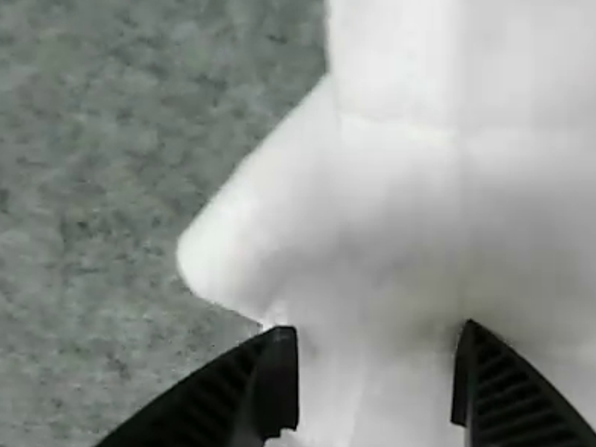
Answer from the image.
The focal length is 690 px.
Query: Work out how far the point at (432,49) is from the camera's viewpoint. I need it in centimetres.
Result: 11.1cm
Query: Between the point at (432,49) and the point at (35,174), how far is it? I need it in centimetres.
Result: 7.2cm
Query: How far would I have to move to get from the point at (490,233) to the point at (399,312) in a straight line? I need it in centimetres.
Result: 2.2cm
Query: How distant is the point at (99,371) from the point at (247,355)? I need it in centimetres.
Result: 4.0cm
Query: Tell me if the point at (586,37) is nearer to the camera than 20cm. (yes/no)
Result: yes
